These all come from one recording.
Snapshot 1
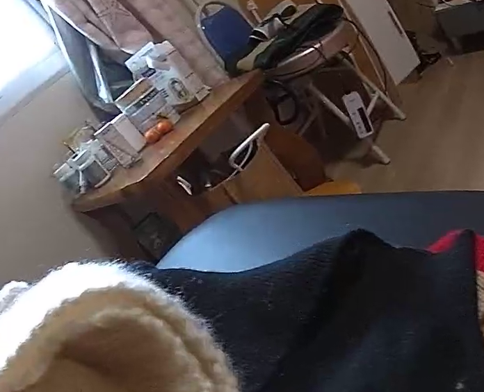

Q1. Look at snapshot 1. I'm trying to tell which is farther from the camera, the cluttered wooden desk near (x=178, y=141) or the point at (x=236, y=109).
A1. the point at (x=236, y=109)

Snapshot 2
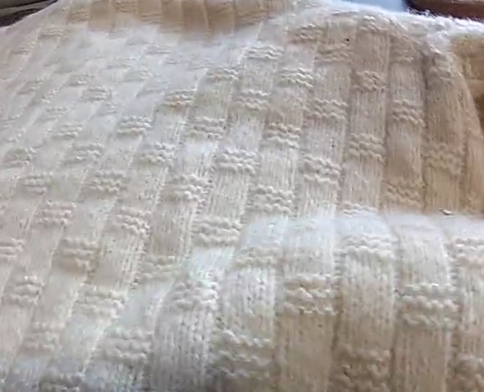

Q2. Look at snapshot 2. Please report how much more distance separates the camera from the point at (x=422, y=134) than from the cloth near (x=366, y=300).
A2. around 0.07 m

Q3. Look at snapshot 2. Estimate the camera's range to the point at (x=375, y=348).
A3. around 0.10 m

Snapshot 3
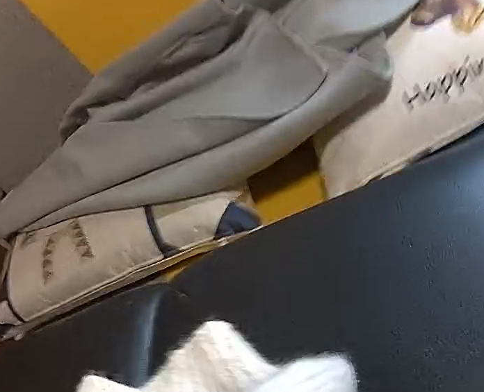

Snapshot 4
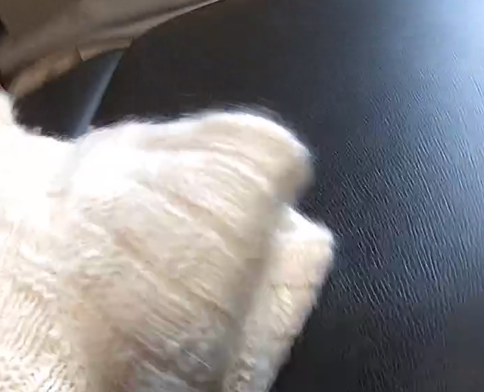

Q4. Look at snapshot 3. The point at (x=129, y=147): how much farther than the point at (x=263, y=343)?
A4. around 0.36 m

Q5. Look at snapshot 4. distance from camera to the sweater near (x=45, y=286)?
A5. around 0.12 m

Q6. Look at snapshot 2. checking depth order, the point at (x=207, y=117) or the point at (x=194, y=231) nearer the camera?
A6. the point at (x=194, y=231)

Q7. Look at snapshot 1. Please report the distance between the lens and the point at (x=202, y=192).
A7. around 1.08 m

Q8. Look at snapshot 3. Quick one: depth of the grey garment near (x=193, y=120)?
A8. around 0.54 m

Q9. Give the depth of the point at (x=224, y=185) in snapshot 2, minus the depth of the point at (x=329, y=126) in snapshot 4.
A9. -0.07 m

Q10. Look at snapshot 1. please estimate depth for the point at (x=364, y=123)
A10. around 1.48 m

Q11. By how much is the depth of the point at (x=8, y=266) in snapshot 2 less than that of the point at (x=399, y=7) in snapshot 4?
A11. 0.13 m

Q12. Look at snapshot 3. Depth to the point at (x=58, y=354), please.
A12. around 0.32 m

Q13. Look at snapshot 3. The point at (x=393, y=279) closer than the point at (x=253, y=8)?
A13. yes

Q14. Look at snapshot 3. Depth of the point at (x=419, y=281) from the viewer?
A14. around 0.20 m

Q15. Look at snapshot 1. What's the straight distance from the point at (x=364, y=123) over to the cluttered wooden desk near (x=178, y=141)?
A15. around 0.74 m

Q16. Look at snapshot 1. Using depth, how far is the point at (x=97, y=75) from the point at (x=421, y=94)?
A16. around 1.43 m

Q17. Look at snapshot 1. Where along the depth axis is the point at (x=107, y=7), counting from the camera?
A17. around 1.31 m

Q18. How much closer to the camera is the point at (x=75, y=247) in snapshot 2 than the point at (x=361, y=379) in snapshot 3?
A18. 0.03 m

